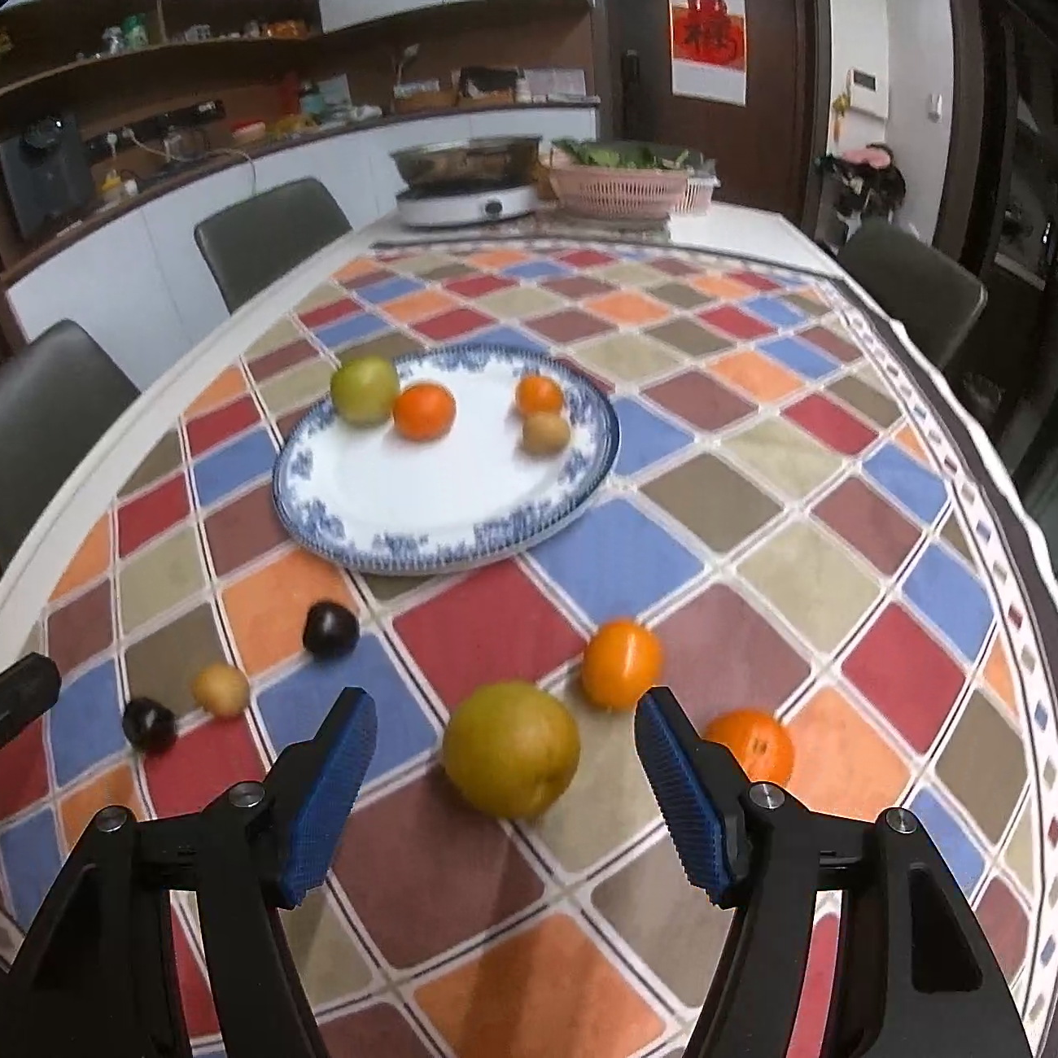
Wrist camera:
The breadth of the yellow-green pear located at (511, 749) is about 4.6 cm.
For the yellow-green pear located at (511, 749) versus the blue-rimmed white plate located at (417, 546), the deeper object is the blue-rimmed white plate.
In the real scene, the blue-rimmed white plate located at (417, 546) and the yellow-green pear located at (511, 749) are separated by 12.6 cm, point to point.
